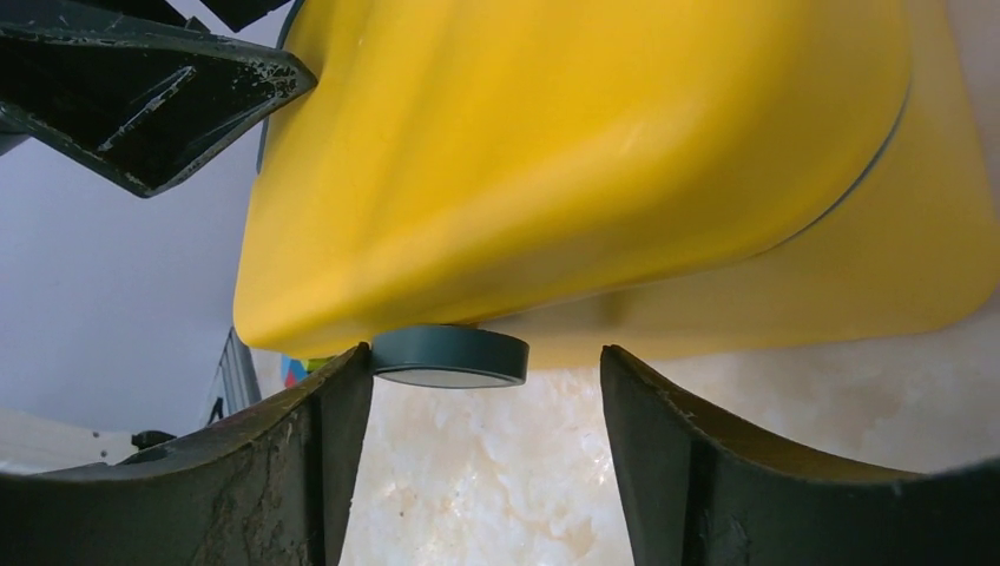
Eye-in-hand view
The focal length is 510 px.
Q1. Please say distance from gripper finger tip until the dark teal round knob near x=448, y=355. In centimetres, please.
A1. Approx. 2.9 cm

